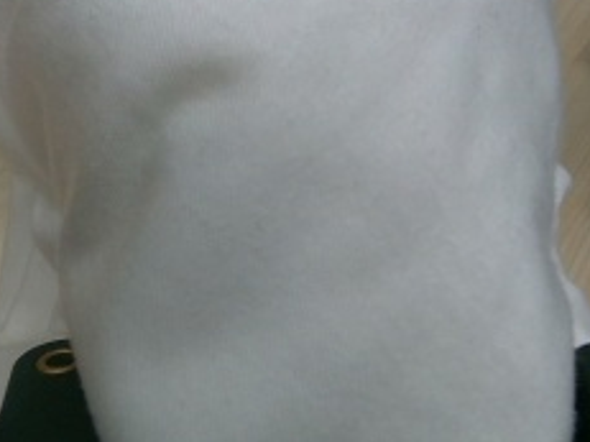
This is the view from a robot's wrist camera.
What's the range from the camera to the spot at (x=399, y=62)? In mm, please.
63 millimetres
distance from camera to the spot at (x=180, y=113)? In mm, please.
60 millimetres
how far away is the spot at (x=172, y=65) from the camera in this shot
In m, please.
0.060 metres
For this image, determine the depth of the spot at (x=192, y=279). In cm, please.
5.9 centimetres
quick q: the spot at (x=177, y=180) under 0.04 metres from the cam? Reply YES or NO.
NO
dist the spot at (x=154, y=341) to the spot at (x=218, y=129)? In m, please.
0.024 metres
